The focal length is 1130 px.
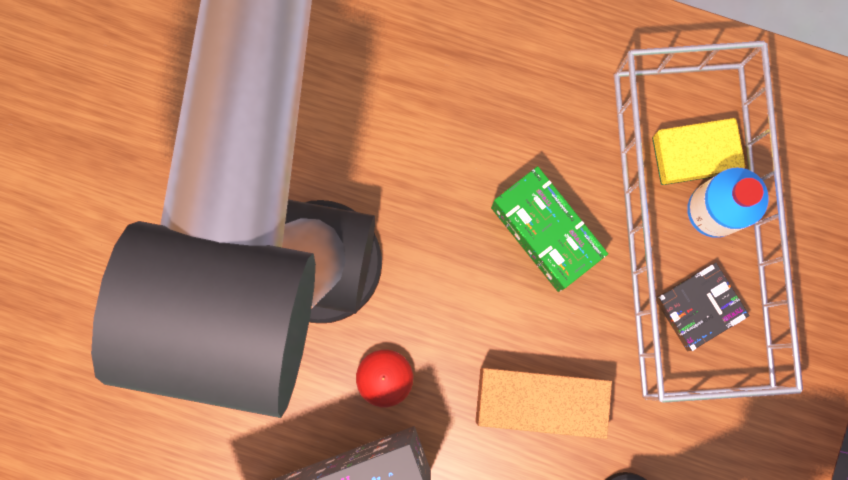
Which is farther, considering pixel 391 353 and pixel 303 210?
pixel 391 353

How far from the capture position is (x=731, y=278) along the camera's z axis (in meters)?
1.34

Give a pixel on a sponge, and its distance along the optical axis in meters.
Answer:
(697, 151), 1.316 meters

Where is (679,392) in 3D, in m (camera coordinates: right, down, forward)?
(0.298, 0.178, 1.317)

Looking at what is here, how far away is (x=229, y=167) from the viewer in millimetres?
750

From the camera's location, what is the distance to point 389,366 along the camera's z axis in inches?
50.04

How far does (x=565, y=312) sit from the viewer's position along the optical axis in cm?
133.5

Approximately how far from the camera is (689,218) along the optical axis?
1.34 m

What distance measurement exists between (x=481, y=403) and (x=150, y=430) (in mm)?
395

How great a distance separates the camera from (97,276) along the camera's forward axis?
134.3 cm

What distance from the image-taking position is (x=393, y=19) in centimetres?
137.4

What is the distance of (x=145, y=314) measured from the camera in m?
0.69

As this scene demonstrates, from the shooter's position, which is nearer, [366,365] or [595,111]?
[366,365]

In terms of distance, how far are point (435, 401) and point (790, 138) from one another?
529 millimetres

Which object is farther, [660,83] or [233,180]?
[660,83]

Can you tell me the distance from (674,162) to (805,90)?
19.7cm

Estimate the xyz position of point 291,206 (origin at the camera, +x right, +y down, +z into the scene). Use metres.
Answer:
(-0.142, -0.036, 1.209)

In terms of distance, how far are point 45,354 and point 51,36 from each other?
38.5 centimetres
